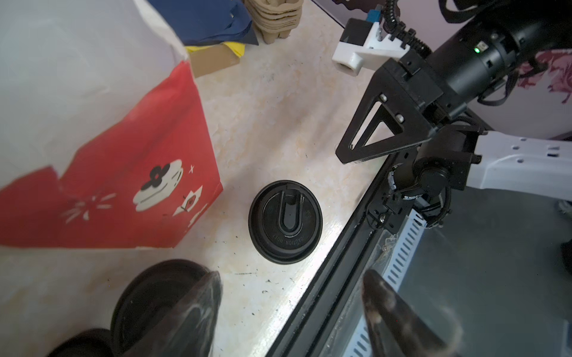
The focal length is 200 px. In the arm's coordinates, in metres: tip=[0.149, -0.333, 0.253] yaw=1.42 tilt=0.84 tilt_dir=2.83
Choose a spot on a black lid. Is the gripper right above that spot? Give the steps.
Black lid: at (284, 216)
Spot straight below the gripper: (259, 261)
Error right in the image ~ 0.019 m
Error up in the image ~ 0.047 m
Image right, in the arm's axes = (cos(yaw), sin(yaw)) = (cos(1.42), sin(1.42)) = (0.150, 0.989)
Image up, in the arm's axes = (-sin(yaw), cos(yaw)) = (-0.989, 0.150)
Move = error right * image right + error up * image up = 0.019 * (0.150, 0.989) + 0.047 * (-0.989, 0.150) = (-0.044, 0.026) m
New position = tip + move = (0.149, -0.333) + (-0.044, 0.026) = (0.105, -0.307) m
Distance to move = sqrt((-0.044)**2 + 0.026**2) = 0.051 m
Lined up (within 0.02 m)? 0.051 >= 0.02, so no
